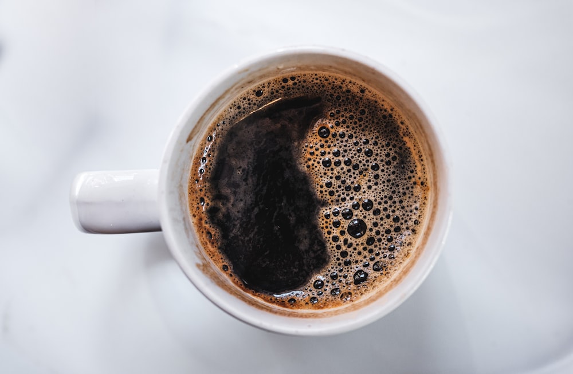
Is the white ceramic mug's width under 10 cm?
Yes.
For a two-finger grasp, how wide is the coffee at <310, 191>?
Roughly 8 cm.
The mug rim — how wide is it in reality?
Roughly 8 cm.
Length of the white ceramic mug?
Roughly 11 cm.
